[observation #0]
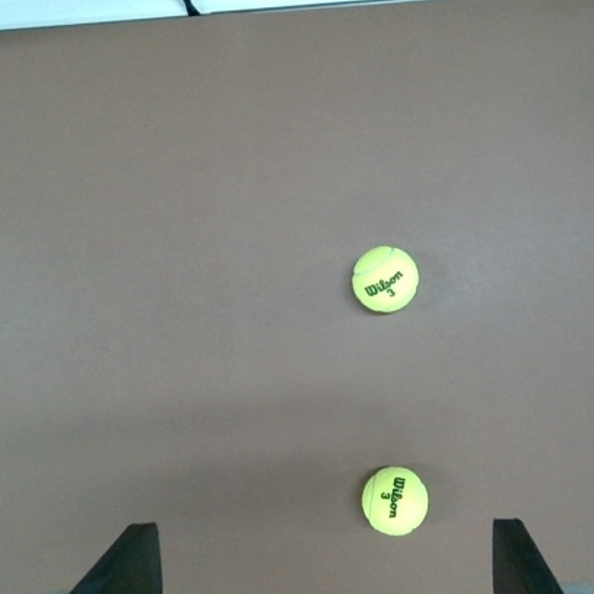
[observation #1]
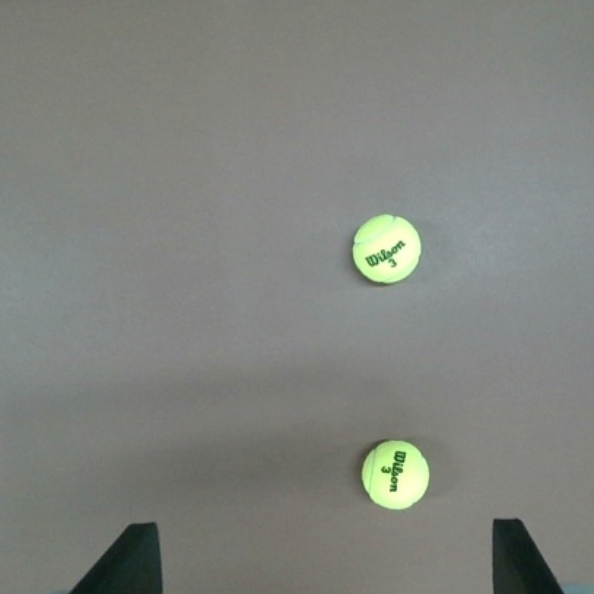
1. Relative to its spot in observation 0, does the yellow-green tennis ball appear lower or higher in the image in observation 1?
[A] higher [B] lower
[A]
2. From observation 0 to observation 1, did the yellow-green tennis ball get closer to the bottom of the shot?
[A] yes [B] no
[B]
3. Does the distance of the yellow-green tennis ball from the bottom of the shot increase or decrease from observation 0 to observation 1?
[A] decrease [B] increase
[B]
